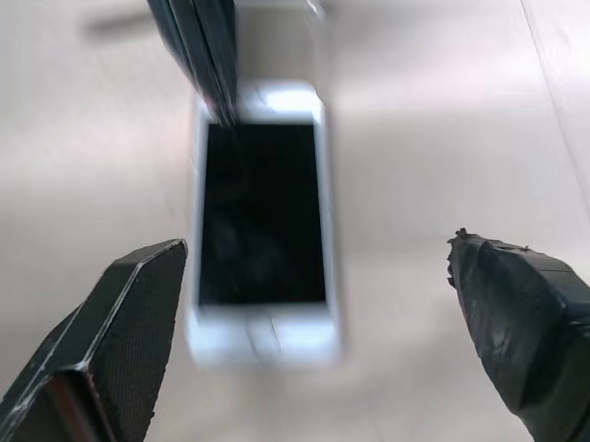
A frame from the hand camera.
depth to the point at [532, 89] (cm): 19
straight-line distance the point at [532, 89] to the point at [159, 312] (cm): 20
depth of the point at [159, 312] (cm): 8
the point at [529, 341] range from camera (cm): 7
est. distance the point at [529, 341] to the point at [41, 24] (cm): 22
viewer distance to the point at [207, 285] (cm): 16
